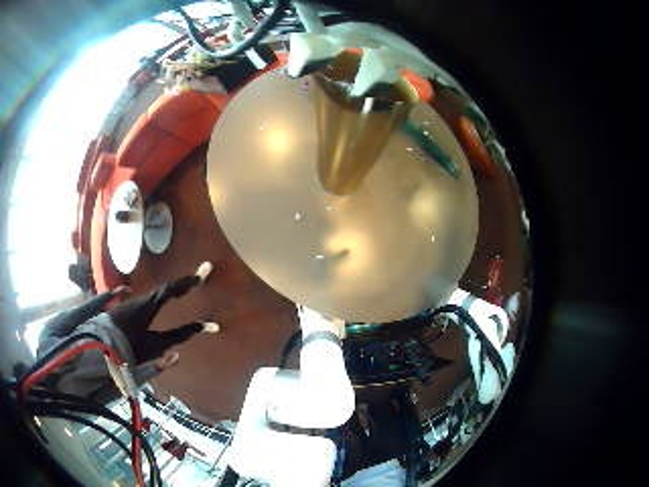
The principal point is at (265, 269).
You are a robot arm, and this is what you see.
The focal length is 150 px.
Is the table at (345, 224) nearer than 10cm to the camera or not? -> no
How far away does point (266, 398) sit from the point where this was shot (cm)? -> 17.7
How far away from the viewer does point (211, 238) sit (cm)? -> 136.3
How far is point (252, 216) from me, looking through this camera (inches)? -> 14.7
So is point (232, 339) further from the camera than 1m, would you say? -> yes
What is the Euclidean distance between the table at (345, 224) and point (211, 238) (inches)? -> 49.7
